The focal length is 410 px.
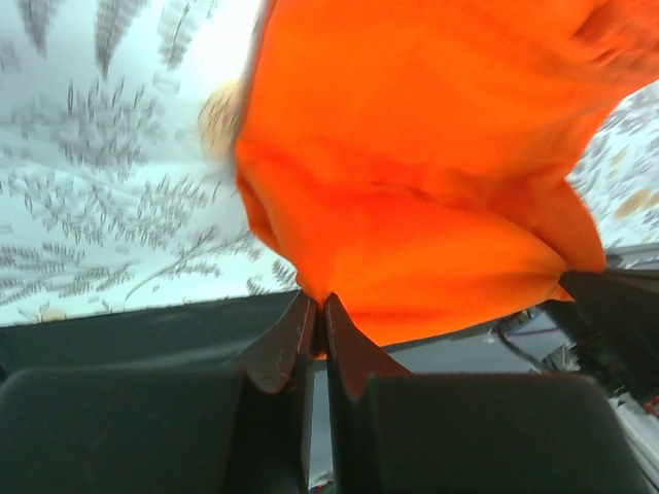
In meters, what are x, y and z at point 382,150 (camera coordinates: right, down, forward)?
(0.031, -0.051, 0.208)

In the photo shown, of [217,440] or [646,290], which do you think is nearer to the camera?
[217,440]

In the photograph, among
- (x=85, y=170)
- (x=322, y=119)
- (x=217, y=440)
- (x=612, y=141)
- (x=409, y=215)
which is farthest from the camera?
(x=612, y=141)

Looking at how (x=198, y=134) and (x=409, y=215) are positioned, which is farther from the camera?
(x=409, y=215)

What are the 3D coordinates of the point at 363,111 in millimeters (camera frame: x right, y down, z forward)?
(20, -65, 188)

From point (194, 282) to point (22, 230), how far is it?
0.280 feet

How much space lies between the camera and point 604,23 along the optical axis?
0.625 feet

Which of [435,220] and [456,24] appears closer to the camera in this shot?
[456,24]

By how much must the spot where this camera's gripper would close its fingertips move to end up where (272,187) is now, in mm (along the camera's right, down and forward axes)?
(-20, -45, 27)

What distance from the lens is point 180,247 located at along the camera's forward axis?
0.20 m

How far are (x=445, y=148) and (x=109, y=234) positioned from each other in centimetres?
17.6

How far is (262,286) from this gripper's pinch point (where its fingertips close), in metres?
0.11

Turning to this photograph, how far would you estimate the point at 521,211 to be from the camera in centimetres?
25.6

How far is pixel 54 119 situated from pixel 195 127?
1.91 inches

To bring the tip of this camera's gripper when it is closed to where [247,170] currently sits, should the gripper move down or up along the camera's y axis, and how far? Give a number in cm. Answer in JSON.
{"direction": "up", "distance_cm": 5.3}

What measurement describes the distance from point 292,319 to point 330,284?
0.108ft

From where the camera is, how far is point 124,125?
0.15m

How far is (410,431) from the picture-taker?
0.097 ft

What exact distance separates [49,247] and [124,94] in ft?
0.26

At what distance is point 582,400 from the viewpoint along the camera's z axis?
31mm

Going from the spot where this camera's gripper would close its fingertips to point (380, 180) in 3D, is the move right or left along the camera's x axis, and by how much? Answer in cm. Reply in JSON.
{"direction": "right", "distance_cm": 3.3}

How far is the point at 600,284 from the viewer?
0.24 m

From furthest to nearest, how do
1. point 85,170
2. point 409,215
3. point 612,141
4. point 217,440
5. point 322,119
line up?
point 612,141 → point 409,215 → point 322,119 → point 85,170 → point 217,440

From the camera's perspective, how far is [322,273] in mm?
140

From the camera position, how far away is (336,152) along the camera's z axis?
0.640ft

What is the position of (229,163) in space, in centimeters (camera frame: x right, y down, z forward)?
(-4.1, -3.9, 18.1)

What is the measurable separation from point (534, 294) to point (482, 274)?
0.05 meters
